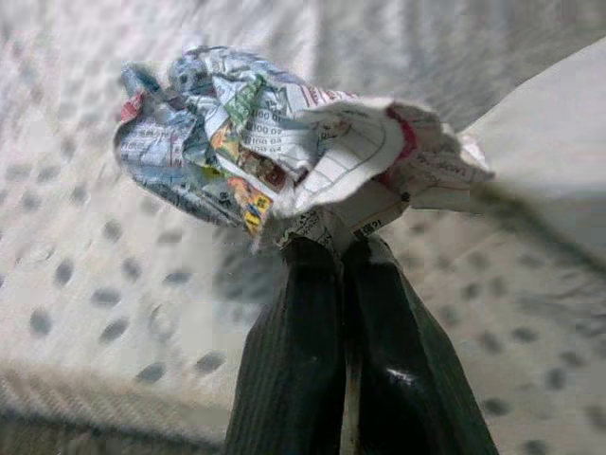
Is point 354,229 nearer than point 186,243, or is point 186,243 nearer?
point 354,229

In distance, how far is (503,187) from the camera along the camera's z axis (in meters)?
0.153

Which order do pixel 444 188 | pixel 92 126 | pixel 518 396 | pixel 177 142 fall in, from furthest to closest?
pixel 92 126 → pixel 518 396 → pixel 177 142 → pixel 444 188

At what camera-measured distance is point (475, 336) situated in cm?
13.0

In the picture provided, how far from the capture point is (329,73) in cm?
20.4

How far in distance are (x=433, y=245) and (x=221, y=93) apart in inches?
3.82

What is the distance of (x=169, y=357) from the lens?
10.9cm

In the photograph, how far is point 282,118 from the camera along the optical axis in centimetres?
7.9

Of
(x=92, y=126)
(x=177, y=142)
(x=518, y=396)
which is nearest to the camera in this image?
(x=177, y=142)

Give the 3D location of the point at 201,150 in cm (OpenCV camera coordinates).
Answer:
(-2.5, -1.9, 9.6)

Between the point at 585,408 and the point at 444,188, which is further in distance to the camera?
the point at 585,408

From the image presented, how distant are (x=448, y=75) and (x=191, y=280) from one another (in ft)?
0.636

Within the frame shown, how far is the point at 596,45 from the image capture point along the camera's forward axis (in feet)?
0.498

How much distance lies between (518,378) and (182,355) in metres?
0.106

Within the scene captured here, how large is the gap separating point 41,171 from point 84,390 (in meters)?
0.081

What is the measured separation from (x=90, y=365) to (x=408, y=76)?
20.5 centimetres

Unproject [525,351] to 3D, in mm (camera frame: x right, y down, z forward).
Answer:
(77, 43, 130)

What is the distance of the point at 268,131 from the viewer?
0.263ft

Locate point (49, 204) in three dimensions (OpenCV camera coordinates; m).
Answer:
(-0.086, -0.007, 0.132)

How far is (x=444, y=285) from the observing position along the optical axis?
0.139 metres

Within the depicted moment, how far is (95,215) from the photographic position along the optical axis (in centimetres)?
13.2

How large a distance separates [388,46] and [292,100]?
0.600ft

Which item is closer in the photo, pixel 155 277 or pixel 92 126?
pixel 155 277
